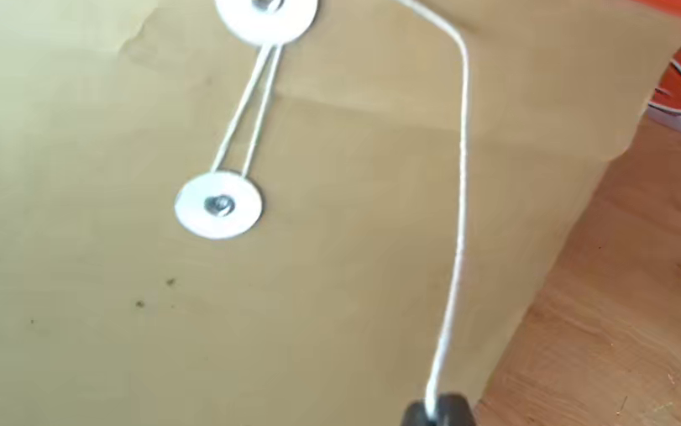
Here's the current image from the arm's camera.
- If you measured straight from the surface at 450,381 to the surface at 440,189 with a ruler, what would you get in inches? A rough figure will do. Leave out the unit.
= 4
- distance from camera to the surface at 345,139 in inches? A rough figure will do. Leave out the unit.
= 7
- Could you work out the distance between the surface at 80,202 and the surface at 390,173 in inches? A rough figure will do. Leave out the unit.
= 4
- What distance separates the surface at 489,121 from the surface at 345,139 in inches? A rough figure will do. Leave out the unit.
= 2
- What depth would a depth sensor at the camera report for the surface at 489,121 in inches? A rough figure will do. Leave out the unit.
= 7
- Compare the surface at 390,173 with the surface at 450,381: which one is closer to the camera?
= surface at 390,173
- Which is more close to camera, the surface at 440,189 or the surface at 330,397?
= surface at 440,189
